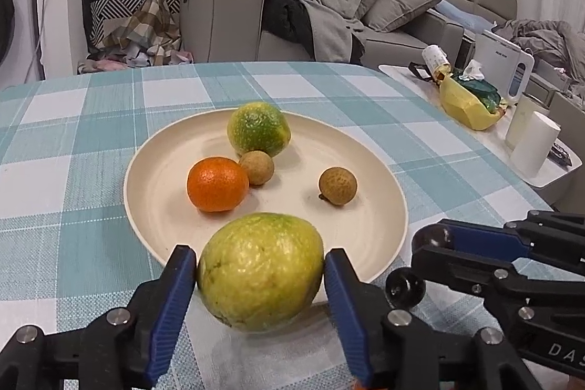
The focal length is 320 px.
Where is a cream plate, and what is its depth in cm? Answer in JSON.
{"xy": [370, 226], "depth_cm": 24.2}
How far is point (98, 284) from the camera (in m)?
0.177
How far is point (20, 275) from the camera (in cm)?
16.6
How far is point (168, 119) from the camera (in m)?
0.345
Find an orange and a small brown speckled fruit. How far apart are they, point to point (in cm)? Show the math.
Orange: at (218, 181), depth ≈ 21.6 cm
Small brown speckled fruit: at (338, 184), depth ≈ 24.8 cm
Gap in the image plane ≈ 8.9 cm
Depth gap = 24.8 − 21.6 = 3.2 cm
Distance = √(gap in the image plane² + depth gap²) = √(8.9² + 3.2²) = 9.5 cm
